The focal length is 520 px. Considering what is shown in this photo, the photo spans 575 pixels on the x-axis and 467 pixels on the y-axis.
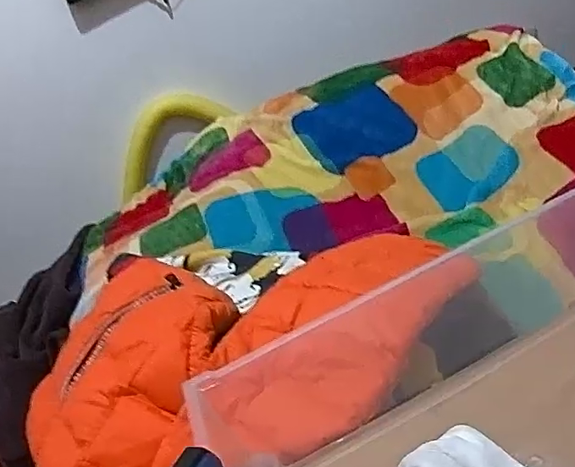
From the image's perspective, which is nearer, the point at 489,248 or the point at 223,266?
the point at 489,248

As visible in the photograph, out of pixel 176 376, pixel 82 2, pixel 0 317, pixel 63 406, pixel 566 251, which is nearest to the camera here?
pixel 566 251

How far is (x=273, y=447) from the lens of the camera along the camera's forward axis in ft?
0.816

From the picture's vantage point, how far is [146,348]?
1.177ft

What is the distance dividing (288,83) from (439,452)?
1559 mm

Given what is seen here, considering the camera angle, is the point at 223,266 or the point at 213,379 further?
the point at 223,266

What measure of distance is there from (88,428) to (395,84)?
64.1 centimetres

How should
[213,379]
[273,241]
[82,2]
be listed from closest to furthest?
1. [213,379]
2. [273,241]
3. [82,2]

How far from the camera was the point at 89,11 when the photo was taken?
135.8 cm

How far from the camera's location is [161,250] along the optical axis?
2.299 ft

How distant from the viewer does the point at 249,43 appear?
5.052ft

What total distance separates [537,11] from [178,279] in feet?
6.032

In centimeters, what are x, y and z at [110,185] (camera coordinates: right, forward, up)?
(-57.9, 161.9, 16.4)

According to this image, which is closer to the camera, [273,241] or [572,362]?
[572,362]

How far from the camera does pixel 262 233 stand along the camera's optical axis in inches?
27.14

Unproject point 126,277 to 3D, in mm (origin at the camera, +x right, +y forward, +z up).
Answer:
(-151, 467, -36)

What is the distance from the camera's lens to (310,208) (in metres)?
0.723

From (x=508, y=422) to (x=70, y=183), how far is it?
1596mm

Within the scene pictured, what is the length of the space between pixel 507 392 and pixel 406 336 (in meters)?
0.062

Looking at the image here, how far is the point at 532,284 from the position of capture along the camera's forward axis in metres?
0.253

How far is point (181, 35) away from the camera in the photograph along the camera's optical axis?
1.474m

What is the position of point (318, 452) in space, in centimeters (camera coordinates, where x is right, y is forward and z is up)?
(1.3, 25.3, -11.2)

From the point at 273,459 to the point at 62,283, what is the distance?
655 millimetres
